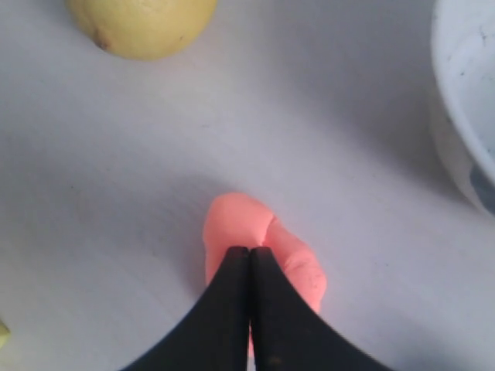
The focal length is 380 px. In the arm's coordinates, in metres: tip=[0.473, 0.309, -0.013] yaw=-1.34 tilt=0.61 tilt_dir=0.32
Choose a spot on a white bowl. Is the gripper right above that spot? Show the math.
White bowl: at (462, 39)
Spot straight below the gripper: (252, 275)
Error right in the picture ~ 0.078 m
Error up in the picture ~ 0.087 m
Picture right, in the arm's axes = (cos(yaw), sin(yaw)) = (cos(-1.34), sin(-1.34)) = (0.229, -0.973)
Picture up, in the arm's axes = (-sin(yaw), cos(yaw)) = (0.973, 0.229)
Move = error right * picture right + error up * picture up = 0.078 * (0.229, -0.973) + 0.087 * (0.973, 0.229) = (0.103, -0.056) m
Goal = tip + move = (0.473, 0.309) + (0.103, -0.056) = (0.576, 0.253) m
Length of the move = sqrt(0.103**2 + (-0.056)**2) = 0.117 m
Lined up (within 0.02 m)? 0.117 >= 0.02, so no
